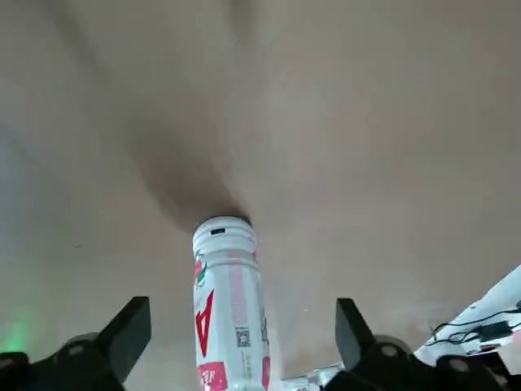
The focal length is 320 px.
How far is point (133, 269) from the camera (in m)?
0.38
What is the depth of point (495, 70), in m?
0.23
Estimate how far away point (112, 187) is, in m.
0.27
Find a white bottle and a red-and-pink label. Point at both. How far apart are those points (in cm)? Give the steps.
White bottle: pixel (232, 345), depth ≈ 25.0 cm
Red-and-pink label: pixel (212, 372), depth ≈ 24.5 cm
Difference across the image ≈ 2.4 cm
Depth difference = 25.0 - 24.5 = 0.5 cm
Distance = √(difference across the image² + depth difference²) = √(2.4² + 0.5²) = 2.5 cm
